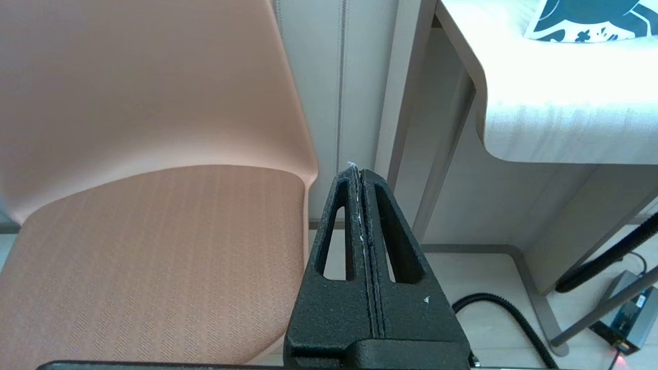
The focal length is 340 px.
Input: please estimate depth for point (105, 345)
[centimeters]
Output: 42.9cm
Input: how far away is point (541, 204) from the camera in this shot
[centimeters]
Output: 82.5cm
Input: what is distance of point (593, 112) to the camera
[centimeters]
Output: 27.0cm
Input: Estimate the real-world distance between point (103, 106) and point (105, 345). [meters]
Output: 0.358m
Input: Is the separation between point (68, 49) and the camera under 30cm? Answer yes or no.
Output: No
